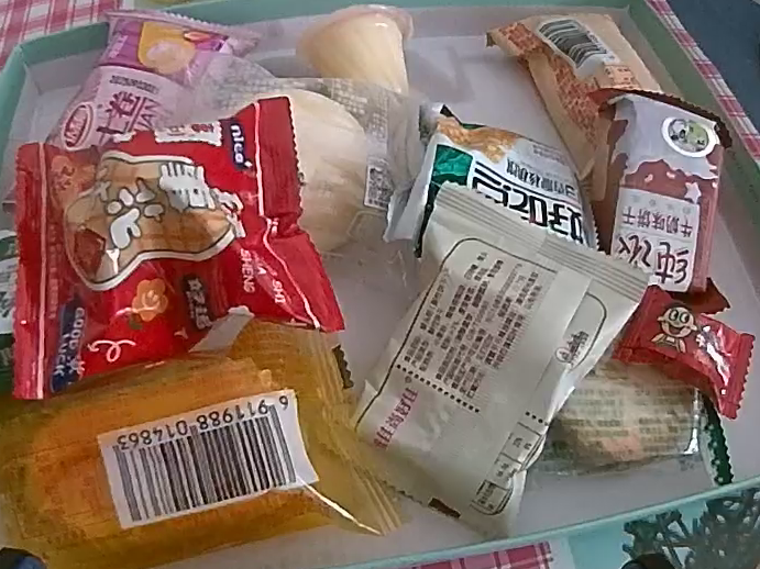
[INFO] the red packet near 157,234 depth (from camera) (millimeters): 158
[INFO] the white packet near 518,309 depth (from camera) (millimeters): 172
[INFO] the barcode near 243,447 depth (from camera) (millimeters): 161
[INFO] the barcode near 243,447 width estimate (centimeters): 2
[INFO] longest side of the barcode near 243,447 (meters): 0.05
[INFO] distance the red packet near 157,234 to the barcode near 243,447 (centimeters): 6
